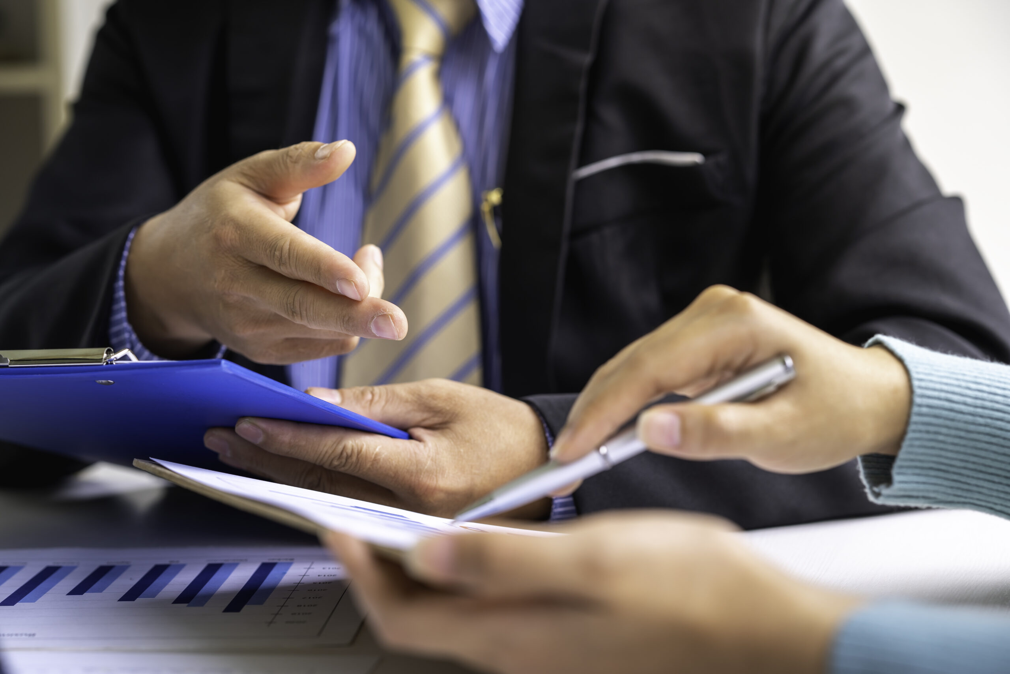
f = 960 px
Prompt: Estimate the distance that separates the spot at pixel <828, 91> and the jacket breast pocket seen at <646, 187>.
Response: Close to 138 mm.

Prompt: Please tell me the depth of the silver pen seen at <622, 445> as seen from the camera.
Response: Its depth is about 298 mm.

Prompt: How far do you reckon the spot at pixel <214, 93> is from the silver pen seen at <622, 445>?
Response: I get 556 mm.

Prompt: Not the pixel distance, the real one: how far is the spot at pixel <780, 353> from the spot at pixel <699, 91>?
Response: Estimated: 382 mm.

